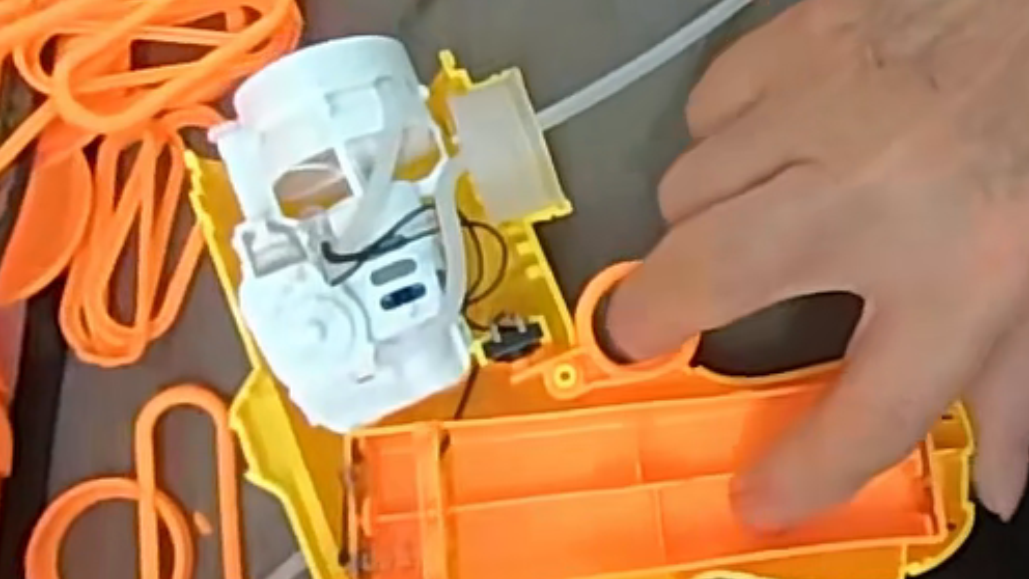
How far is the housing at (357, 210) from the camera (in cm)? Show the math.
Opposite edges: (317, 42), (379, 421)
Physical size ≈ 7.5 cm
Apparent size = sqrt((379 - 317)^2 + (421 - 42)^2) = 384 px
Focal length ≈ 1190 px
Depth = focal length * physical size / apparent size = 1190 * 7.5 / 384 = 23.2 cm
